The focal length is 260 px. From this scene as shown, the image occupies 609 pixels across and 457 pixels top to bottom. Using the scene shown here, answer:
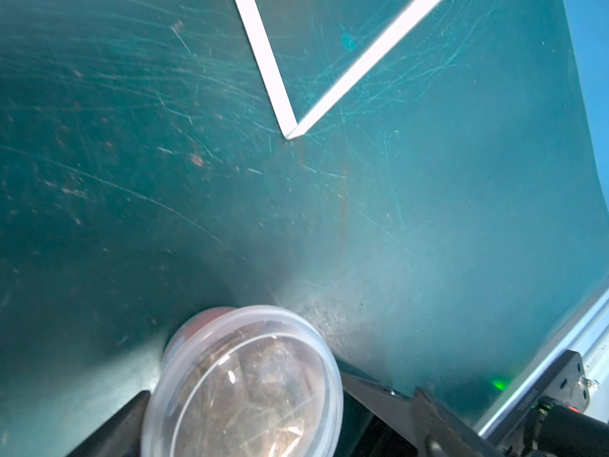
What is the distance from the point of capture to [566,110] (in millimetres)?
335

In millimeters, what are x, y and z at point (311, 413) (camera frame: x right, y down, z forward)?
(3, 80, 113)

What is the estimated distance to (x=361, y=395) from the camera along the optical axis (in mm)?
154

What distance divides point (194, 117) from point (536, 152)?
0.350 meters

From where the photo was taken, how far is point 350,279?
0.621 ft

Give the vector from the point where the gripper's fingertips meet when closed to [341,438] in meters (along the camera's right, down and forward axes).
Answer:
(0.035, 0.086, 0.088)

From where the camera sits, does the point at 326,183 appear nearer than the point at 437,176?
Yes

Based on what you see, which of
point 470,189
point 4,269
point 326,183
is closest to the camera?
point 4,269

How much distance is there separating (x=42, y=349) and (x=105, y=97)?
0.120 m

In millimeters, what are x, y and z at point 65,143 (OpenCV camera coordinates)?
(-117, -39, 118)

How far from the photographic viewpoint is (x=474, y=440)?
0.068 m

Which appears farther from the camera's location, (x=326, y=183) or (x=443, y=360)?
(x=443, y=360)

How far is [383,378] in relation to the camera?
0.651 feet

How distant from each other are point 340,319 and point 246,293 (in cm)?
7.3

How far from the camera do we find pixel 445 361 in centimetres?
23.1

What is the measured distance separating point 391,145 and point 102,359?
0.231 metres

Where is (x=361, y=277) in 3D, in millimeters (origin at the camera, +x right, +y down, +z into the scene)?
(41, 36, 194)

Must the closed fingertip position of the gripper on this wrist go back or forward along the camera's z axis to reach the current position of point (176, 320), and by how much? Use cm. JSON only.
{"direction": "forward", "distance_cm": 4.4}

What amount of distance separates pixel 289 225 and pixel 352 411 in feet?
0.447

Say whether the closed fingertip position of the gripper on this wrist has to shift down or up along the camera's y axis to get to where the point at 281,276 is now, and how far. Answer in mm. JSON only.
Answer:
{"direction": "up", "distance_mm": 27}

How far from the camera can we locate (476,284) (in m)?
0.254

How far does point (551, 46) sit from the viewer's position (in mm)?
322

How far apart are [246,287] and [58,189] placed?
106 millimetres

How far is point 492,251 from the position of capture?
0.266 meters

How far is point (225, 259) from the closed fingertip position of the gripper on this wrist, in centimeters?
8.0

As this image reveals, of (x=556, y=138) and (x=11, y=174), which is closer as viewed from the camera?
(x=11, y=174)

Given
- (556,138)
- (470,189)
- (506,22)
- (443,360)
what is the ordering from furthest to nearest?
(556,138), (506,22), (470,189), (443,360)
